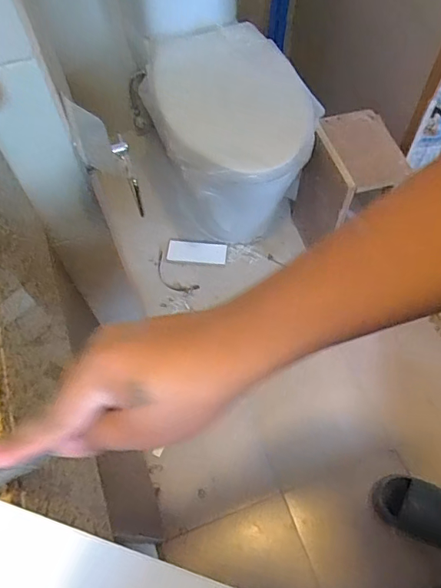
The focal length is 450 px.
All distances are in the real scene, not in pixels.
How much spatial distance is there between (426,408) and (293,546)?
0.507m

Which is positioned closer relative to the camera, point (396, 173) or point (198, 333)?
point (198, 333)

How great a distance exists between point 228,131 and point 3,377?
920mm

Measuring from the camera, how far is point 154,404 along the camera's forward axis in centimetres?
23.5

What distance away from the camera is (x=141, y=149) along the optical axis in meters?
1.786

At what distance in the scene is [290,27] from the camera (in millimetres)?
1464

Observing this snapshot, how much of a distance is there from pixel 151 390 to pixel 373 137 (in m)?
1.063

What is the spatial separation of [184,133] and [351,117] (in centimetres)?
42.4

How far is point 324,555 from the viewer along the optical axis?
1.018 meters

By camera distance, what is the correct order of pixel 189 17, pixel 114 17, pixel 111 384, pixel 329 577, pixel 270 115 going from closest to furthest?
pixel 111 384
pixel 329 577
pixel 270 115
pixel 114 17
pixel 189 17

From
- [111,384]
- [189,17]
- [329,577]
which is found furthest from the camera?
[189,17]

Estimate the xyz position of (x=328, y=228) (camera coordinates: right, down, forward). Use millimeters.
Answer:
(295, -179, 1236)

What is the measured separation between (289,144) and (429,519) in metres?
0.908

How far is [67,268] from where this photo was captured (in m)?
0.788

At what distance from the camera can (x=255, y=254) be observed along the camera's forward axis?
142.1 centimetres

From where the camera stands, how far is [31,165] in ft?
1.973

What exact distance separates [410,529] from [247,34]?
1319 mm

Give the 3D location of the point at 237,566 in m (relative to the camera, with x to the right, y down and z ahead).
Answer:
(0.038, 0.625, 1.040)

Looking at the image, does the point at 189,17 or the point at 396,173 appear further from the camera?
the point at 189,17

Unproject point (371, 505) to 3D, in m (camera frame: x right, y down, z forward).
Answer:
(0.346, 0.485, 1.038)

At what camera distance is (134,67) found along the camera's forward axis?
1.491m

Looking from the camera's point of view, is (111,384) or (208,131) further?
(208,131)

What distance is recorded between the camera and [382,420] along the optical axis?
1.241m
